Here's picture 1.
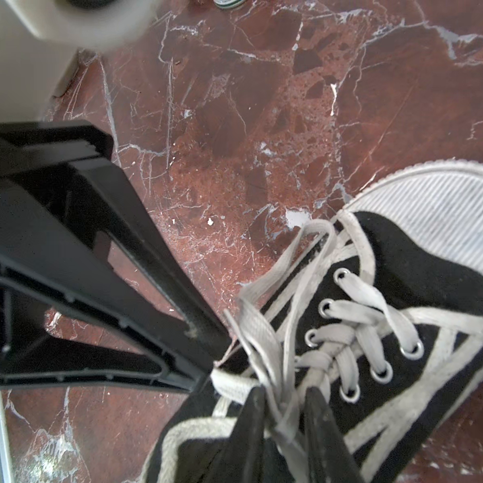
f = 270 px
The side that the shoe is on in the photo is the right.
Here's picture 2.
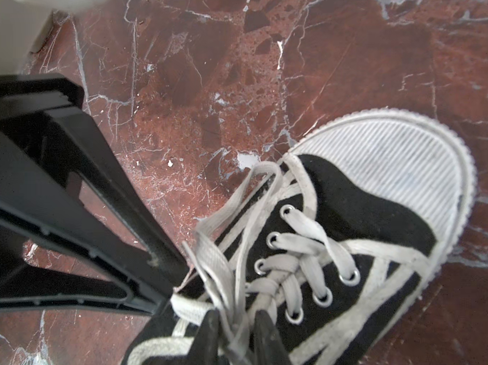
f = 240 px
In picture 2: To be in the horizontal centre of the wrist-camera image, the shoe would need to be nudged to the left.
